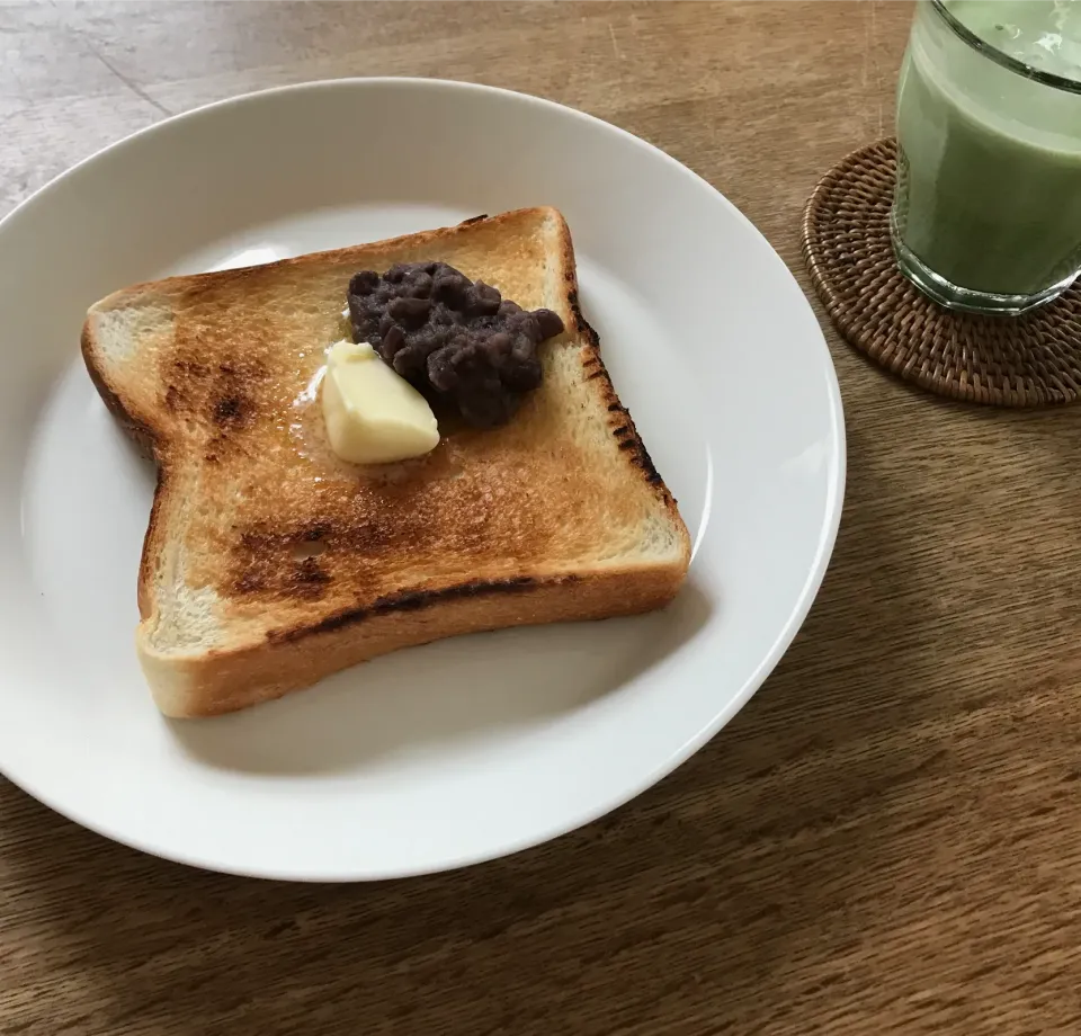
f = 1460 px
How far away does the toasted bread at pixel <353, 533> sit from the point where this was shot? Roughly 0.322m.
Guess how far the pat of butter at pixel <373, 409> is from the lens. It's 0.318m away.
What's the actual width across the pat of butter at pixel <373, 409>? Something like 0.022m.
how wide would u say the toasted bread at pixel <353, 533> is Approximately 0.113m.
